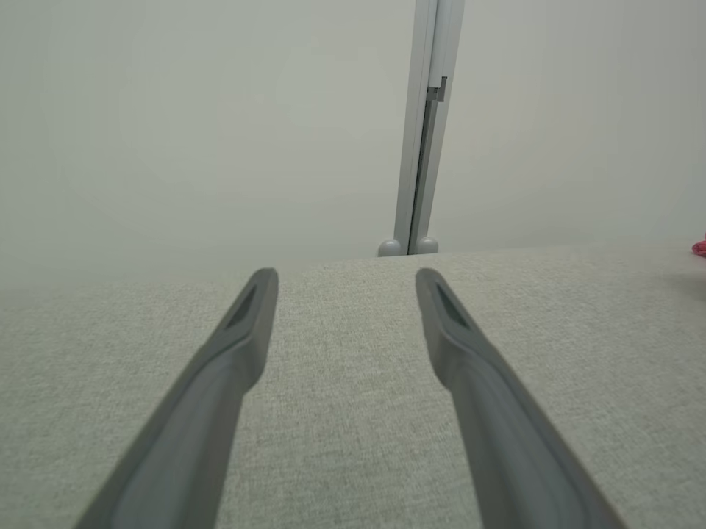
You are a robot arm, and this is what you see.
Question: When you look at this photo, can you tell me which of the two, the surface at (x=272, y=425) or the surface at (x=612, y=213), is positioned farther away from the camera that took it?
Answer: surface at (x=612, y=213)

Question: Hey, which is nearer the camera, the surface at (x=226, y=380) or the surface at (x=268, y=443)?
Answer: surface at (x=226, y=380)

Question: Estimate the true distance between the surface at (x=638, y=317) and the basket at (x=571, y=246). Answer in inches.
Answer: Not in this picture.

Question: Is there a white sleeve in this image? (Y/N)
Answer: N.

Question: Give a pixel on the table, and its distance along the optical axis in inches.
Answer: (x=624, y=330), 9.2 inches

